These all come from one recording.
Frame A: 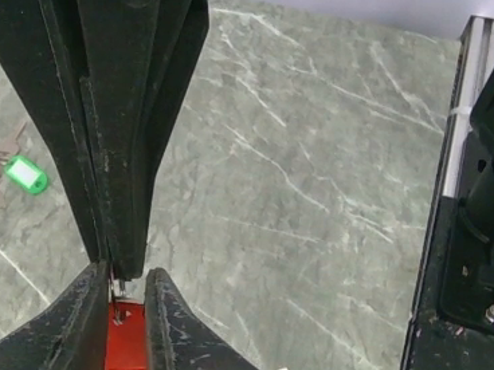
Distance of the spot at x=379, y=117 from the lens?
around 58.0cm
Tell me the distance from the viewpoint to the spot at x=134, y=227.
around 14.1cm
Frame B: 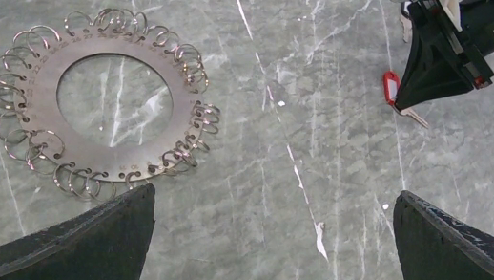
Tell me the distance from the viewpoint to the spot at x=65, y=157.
around 30.7cm
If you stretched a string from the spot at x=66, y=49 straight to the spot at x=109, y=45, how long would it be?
around 3.2cm
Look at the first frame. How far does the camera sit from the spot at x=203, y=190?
around 50.4cm
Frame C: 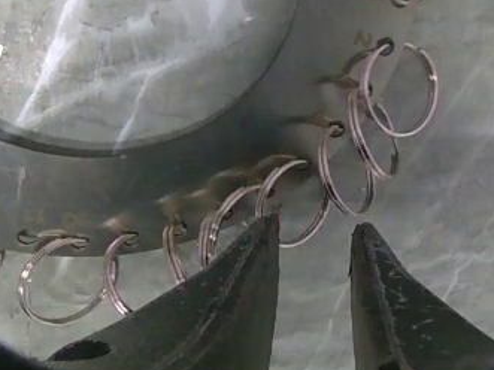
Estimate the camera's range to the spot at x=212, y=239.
around 16.6cm
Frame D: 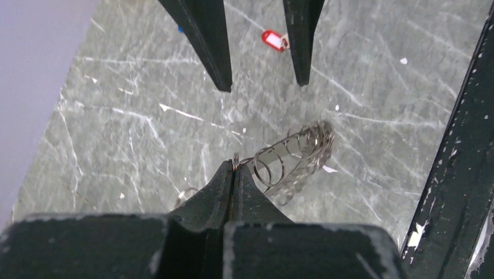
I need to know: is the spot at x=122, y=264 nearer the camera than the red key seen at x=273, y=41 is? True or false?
true
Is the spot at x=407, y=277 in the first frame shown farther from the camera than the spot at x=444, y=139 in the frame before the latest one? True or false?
true
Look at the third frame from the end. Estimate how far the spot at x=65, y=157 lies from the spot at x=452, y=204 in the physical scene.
around 37.4cm
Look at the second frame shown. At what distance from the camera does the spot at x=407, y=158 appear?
around 42.9cm
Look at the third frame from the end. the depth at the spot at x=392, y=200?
around 39.7cm
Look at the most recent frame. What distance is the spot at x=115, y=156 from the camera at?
around 52.4cm
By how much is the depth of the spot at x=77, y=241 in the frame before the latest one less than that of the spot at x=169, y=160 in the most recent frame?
31.7cm
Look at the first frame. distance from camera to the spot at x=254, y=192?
around 50.7cm
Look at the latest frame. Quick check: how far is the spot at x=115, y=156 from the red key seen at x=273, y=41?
around 35.8cm
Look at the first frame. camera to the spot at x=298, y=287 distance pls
around 45.0cm
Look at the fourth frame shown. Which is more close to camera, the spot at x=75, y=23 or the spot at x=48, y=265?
the spot at x=48, y=265
